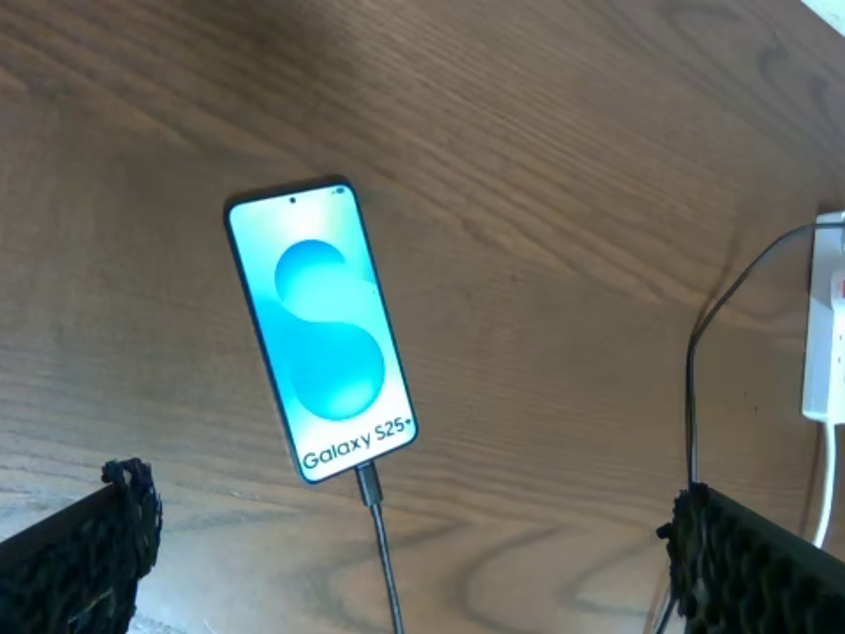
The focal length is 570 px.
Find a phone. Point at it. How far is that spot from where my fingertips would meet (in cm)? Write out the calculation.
Where the fingertips would meet: pixel (408, 520), depth: about 9.5 cm
Phone: pixel (294, 222), depth: about 30.8 cm
Forward = object depth - fingertip depth = 30.8 - 9.5 = 21.3 cm
Right of the fingertips: about -6.3 cm
Down from the fingertips: about -8.5 cm
Straight-line distance = sqrt(forward^2 + right^2 + down^2) = sqrt(21.3^2 + (-6.3)^2 + (-8.5)^2) = 23.8 cm
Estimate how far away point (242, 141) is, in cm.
30.6
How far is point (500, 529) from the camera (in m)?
0.38
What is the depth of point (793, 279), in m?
0.55
